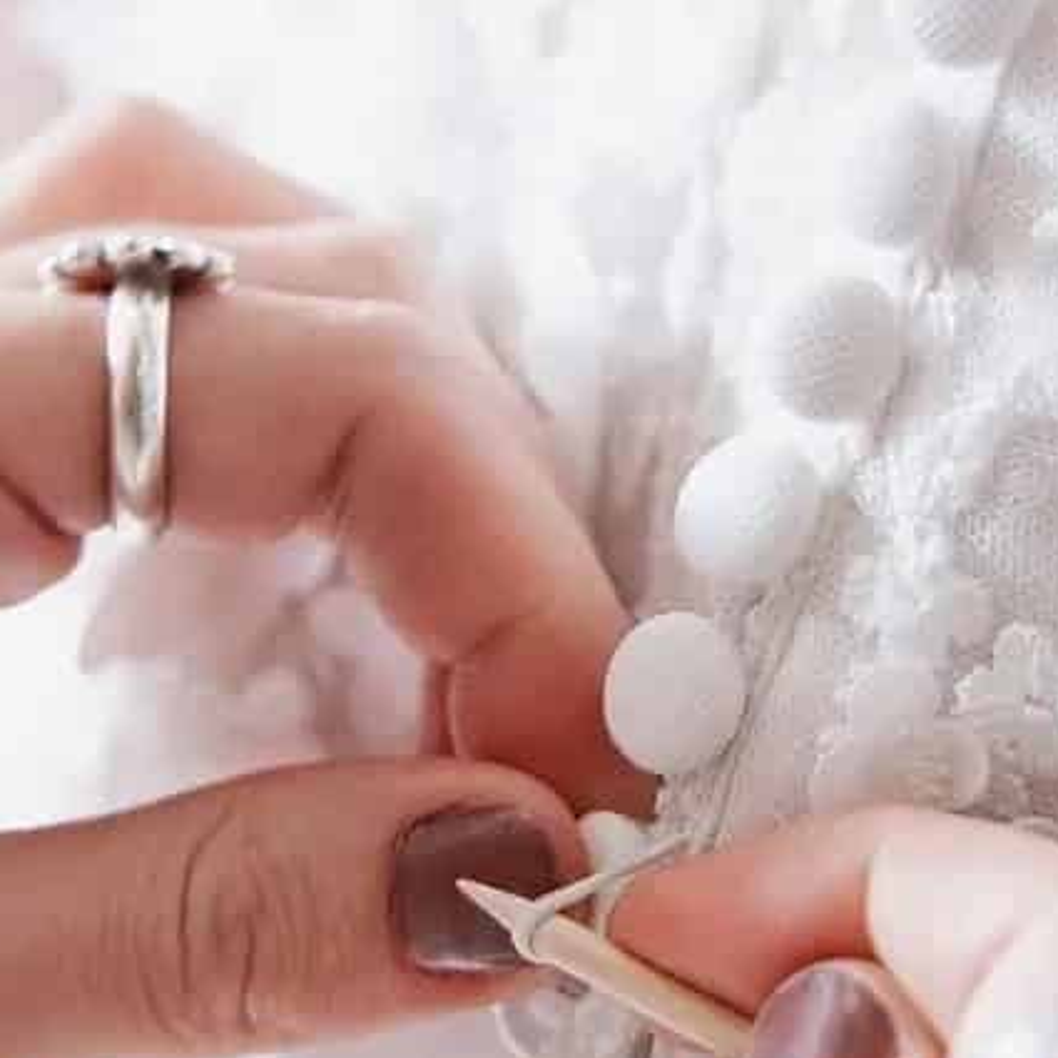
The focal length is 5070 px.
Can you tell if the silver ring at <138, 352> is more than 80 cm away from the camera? no
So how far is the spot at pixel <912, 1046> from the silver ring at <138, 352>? about 9.0 cm
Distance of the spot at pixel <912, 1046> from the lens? about 33.7 cm
